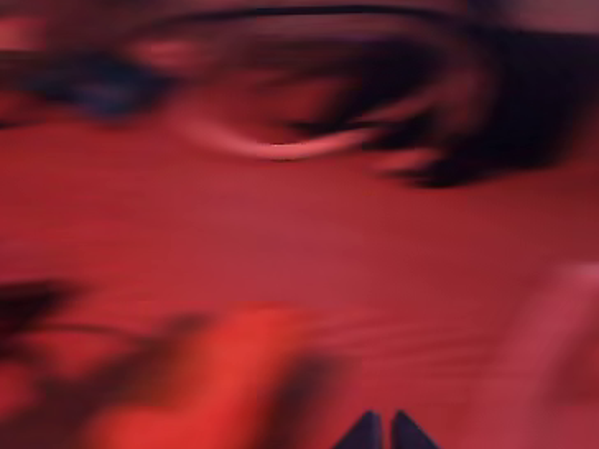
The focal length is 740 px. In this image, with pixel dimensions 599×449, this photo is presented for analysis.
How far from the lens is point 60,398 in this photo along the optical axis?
0.39 metres

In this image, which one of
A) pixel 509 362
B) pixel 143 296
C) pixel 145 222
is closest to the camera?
pixel 509 362

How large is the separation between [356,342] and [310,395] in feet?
0.13

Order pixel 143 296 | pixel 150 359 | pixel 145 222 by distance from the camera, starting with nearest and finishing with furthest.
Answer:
pixel 150 359
pixel 143 296
pixel 145 222

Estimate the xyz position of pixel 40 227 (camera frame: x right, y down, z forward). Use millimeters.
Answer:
(-170, 3, 516)

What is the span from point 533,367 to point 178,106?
379 millimetres

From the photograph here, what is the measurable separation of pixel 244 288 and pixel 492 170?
178 millimetres

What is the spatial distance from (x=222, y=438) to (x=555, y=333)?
170mm

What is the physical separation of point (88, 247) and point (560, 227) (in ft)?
0.96

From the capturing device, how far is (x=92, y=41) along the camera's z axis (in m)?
0.68

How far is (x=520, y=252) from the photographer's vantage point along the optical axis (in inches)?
16.11

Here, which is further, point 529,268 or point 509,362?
point 529,268

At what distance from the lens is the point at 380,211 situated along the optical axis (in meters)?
0.46

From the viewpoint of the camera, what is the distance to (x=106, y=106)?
626 mm

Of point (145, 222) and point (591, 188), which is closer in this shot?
point (591, 188)

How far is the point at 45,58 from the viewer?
66.2 cm

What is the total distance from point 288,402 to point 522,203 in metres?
0.19

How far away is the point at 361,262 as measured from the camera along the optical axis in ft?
1.41

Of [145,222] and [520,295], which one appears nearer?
[520,295]

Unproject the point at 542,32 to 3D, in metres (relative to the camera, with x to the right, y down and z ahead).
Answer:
(0.190, -0.151, 0.581)

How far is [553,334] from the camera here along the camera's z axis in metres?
0.36

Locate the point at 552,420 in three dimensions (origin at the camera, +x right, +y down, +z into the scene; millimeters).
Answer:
(112, 87, 319)

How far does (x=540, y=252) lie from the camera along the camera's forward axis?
406 mm
